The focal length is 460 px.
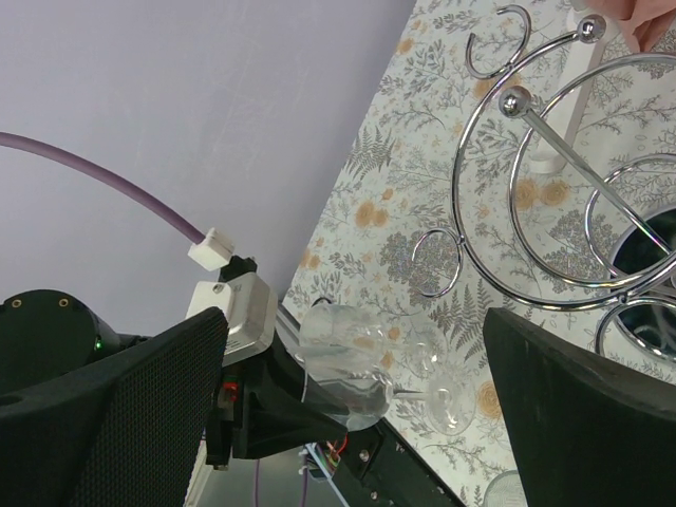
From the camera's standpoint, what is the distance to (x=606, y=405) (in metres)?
0.074

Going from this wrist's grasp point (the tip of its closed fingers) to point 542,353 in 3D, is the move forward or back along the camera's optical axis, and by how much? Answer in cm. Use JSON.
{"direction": "back", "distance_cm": 4.8}

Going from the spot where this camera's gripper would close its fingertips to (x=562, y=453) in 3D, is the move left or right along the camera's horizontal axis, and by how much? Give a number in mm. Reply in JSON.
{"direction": "right", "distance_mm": 40}

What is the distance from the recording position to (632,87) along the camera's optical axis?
0.460m

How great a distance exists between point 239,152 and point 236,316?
584 millimetres

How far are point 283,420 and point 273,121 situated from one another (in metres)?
0.584

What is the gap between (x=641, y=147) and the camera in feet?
1.435

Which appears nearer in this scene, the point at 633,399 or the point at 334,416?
the point at 633,399

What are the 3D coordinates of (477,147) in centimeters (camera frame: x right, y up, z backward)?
(18.7, 14.1, -60.1)

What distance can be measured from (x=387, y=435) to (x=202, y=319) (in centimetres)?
52.7

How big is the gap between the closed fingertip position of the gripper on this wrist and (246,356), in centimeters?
13.3

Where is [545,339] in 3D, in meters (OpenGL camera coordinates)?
(0.050, -0.021, -0.107)

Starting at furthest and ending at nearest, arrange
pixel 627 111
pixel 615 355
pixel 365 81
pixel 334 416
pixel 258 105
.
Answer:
pixel 365 81 → pixel 258 105 → pixel 627 111 → pixel 615 355 → pixel 334 416

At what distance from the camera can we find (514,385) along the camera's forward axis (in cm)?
11.9

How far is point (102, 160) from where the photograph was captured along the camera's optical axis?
2.258 ft

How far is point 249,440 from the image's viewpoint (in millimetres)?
324

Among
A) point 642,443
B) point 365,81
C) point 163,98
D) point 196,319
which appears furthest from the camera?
point 365,81

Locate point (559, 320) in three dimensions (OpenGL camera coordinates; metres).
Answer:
(0.228, -0.069, -0.459)

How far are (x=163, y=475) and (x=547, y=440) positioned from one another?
0.281 feet

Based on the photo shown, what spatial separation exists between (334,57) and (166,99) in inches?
11.60

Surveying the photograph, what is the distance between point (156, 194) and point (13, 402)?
2.353ft

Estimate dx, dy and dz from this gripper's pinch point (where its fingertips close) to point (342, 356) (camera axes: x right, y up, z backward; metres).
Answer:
(-0.002, -0.066, -0.233)

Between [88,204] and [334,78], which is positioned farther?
[334,78]

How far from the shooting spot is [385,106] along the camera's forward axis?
78.3 cm

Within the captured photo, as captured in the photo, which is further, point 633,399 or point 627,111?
point 627,111

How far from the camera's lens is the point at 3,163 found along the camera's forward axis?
2.076ft

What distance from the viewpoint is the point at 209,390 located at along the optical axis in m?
0.134
